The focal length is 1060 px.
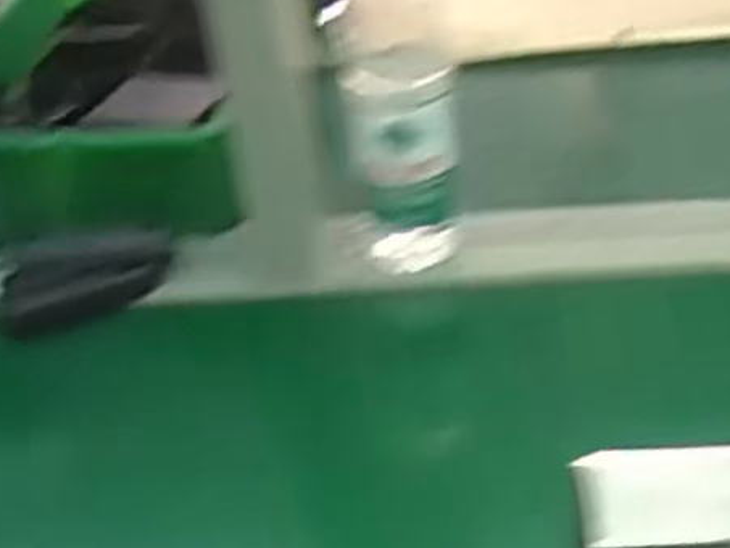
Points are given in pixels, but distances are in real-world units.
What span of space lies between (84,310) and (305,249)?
0.157m

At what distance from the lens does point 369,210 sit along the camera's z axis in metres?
0.745

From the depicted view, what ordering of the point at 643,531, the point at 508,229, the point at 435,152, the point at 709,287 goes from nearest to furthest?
the point at 643,531, the point at 435,152, the point at 508,229, the point at 709,287

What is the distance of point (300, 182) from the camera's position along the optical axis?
2.387 feet

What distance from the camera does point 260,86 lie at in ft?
2.189

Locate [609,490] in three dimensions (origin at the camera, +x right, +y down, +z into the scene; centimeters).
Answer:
(8.0, 7.1, 34.4)

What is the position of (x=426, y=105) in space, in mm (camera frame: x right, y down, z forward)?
(39, -107, 673)

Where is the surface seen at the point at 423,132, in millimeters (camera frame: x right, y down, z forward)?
(37, -90, 678)

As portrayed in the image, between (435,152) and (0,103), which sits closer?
(435,152)

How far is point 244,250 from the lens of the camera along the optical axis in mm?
728

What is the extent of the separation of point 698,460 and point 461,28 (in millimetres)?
859

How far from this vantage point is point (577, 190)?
990mm

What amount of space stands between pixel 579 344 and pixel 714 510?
59.7 centimetres

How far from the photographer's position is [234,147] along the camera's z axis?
0.692m

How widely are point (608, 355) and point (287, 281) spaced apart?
1.094 ft

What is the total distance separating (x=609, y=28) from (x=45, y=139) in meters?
0.669

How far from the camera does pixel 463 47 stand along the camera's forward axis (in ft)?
3.766

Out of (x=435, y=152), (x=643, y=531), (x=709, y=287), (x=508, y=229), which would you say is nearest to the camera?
(x=643, y=531)

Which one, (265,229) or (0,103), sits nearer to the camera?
(265,229)

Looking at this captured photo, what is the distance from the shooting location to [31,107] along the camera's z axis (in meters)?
0.873

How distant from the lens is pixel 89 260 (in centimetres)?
73.7

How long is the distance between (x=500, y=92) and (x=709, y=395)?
1.086 ft

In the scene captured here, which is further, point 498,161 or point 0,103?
point 498,161
